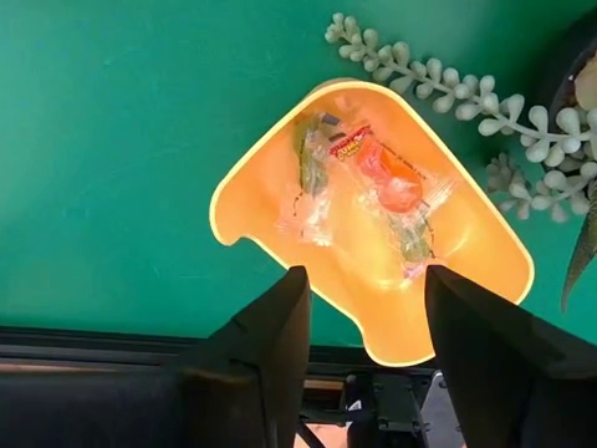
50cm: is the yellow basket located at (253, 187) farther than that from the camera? no
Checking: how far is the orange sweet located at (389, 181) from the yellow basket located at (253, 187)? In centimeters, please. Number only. 7.4
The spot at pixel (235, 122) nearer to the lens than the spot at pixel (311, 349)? yes
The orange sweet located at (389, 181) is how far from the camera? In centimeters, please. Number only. 21.7
